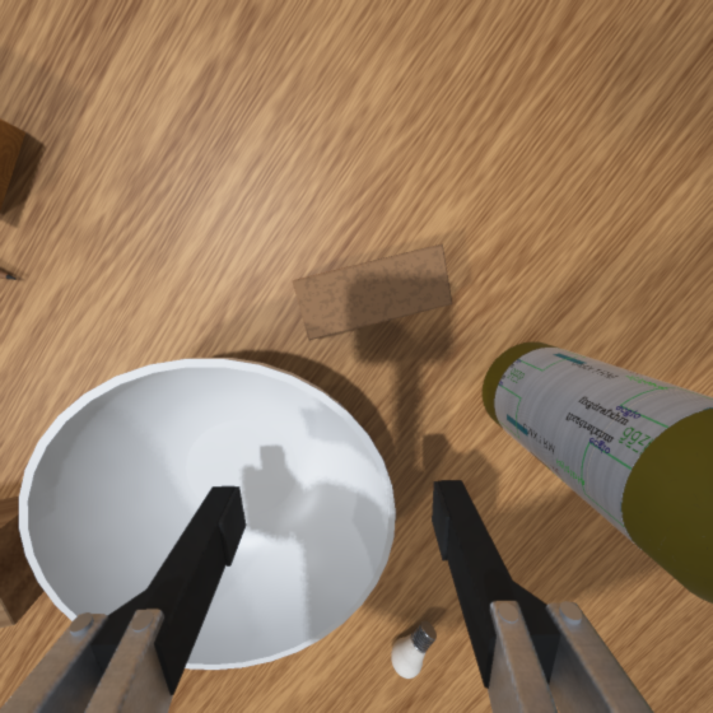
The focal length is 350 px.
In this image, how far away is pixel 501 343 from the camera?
18.8 cm

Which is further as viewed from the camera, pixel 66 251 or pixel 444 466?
pixel 444 466

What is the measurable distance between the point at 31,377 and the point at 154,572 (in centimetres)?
11.3

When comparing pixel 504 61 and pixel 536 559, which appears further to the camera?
pixel 536 559

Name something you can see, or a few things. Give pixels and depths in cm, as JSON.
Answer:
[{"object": "box", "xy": [373, 292], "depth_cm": 15.2}, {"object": "bulb", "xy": [413, 649], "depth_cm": 21.6}, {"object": "bowl", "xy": [161, 471], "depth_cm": 18.0}, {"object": "bottle", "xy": [616, 448], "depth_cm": 10.8}]

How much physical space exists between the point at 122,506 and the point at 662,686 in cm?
40.9

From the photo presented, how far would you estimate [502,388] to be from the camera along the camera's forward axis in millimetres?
173

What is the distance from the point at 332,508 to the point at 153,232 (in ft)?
0.53

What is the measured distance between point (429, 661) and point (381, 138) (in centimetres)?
32.2

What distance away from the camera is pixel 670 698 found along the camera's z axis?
27.4 centimetres

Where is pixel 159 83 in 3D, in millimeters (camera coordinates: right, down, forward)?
(-82, -114, 145)

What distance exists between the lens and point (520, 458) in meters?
0.21

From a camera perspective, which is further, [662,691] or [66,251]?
[662,691]

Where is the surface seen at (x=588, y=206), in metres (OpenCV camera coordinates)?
(0.117, -0.075, 0.175)

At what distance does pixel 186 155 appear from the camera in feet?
0.50

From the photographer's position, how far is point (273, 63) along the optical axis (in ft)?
0.48

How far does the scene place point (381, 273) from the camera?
5.91 inches

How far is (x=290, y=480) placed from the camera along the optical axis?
0.627 ft
